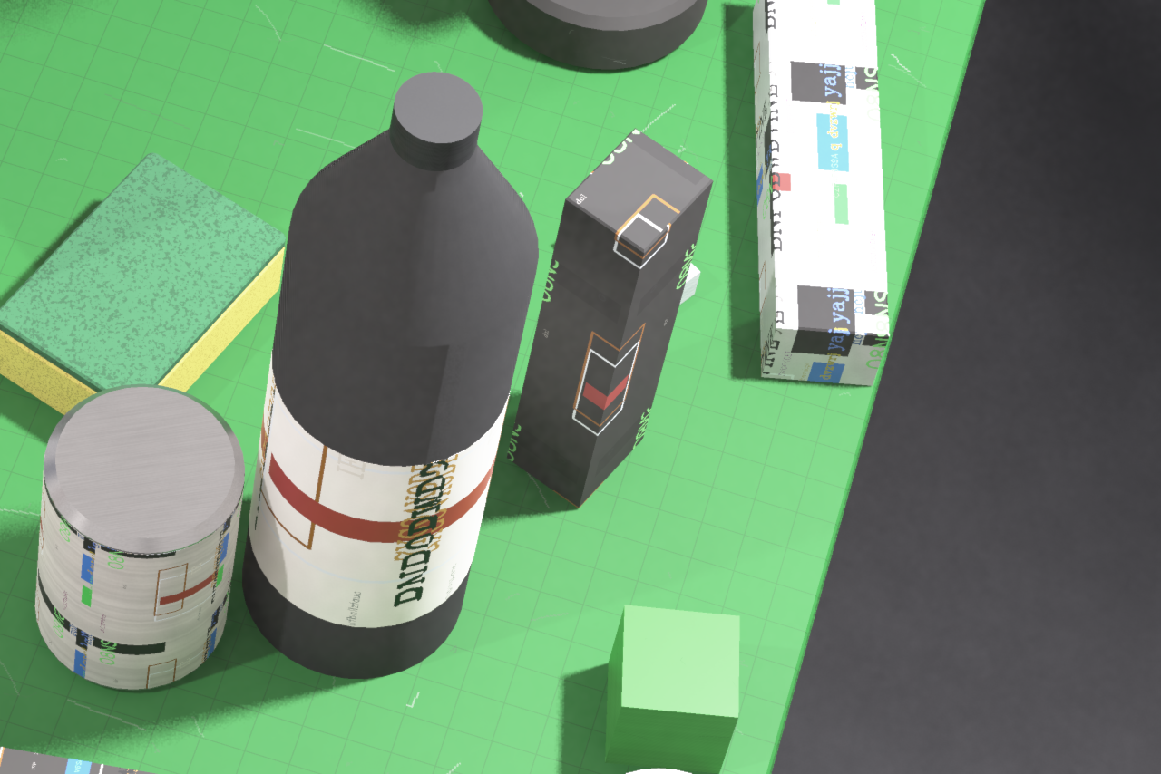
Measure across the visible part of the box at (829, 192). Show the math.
Physical size ≈ 5.3 cm
Opposite edges: (757, 194), (882, 191)
Size in the image = √((882 - 757)² + (194 - 191)²) = 125 px
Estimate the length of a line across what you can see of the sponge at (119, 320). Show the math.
Physical size ≈ 11.2 cm
Opposite edges: (45, 402), (230, 199)
Size in the image = √((230 - 45)² + (402 - 199)²) = 275 px
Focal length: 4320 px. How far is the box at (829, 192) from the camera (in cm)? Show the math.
Depth = focal length × physical size / size in the image = 4320 × 5.3 / 125 = 183.2 cm
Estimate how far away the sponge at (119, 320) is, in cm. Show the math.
Depth = focal length × physical size / size in the image = 4320 × 11.2 / 275 = 175.9 cm
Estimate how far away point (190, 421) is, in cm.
160.2
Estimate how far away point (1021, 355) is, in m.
2.848
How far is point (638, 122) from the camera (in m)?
1.846
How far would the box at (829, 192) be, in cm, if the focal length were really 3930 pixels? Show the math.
Depth = focal length × physical size / size in the image = 3930 × 5.3 / 125 = 166.6 cm
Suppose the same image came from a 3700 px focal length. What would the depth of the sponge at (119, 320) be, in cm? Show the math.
Depth = focal length × physical size / size in the image = 3700 × 11.2 / 275 = 150.7 cm
